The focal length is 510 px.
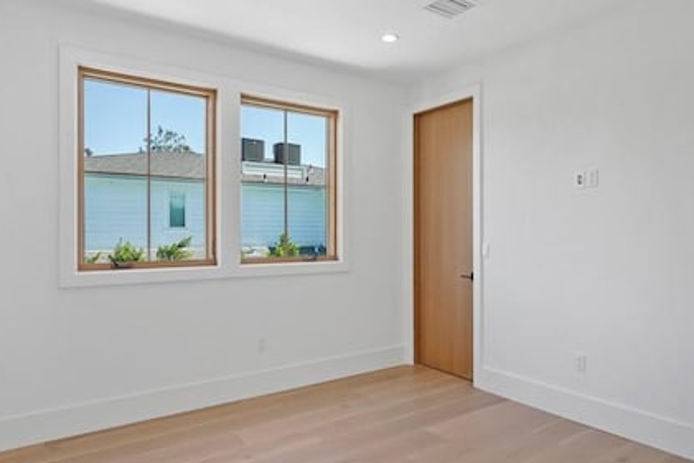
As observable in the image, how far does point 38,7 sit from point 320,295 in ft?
8.87

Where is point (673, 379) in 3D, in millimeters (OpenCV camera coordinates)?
(1838, 836, 2713)

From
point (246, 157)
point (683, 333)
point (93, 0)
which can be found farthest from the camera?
point (246, 157)

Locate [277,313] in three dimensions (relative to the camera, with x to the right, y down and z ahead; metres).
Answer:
(-0.53, 0.65, 4.12)

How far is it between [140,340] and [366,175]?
87.1 inches

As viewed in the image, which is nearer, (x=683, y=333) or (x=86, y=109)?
(x=683, y=333)

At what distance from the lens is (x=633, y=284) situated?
2915mm

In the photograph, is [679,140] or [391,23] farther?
[391,23]

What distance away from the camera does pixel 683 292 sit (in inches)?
105

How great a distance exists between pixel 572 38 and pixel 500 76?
638mm

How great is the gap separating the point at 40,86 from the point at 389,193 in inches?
107

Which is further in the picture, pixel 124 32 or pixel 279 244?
pixel 279 244

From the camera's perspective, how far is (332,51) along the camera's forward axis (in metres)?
3.91

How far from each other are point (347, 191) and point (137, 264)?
5.69ft

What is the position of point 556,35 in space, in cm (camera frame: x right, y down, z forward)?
(145, -135, 335)

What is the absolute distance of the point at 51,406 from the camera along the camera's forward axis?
3267mm

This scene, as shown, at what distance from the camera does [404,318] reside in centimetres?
480

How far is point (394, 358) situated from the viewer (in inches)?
185

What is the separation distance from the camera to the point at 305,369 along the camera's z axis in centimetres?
421

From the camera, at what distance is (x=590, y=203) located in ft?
10.3

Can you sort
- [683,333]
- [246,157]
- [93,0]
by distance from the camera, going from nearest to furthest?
1. [683,333]
2. [93,0]
3. [246,157]

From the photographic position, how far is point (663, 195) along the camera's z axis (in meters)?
2.75

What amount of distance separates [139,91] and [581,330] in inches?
134
